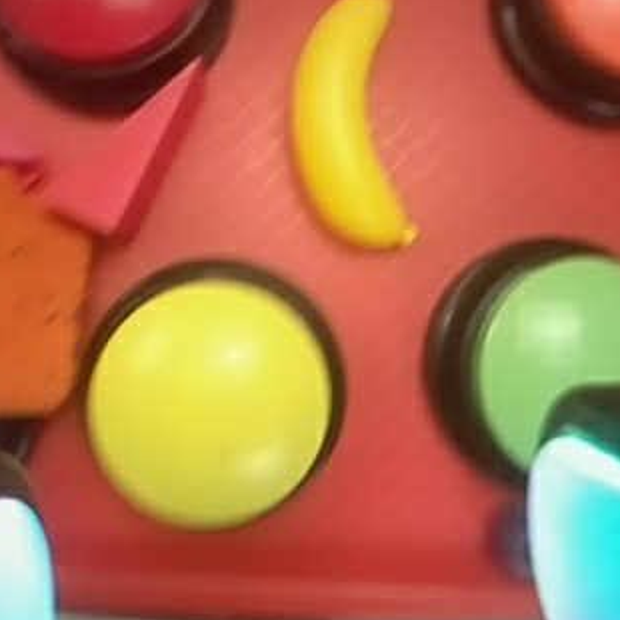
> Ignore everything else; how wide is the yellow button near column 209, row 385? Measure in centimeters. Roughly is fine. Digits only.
7
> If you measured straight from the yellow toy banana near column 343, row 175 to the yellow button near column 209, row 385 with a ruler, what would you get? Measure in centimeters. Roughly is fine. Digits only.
8
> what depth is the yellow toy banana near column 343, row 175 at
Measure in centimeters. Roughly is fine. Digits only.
21
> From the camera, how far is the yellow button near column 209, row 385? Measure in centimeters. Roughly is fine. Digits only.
19
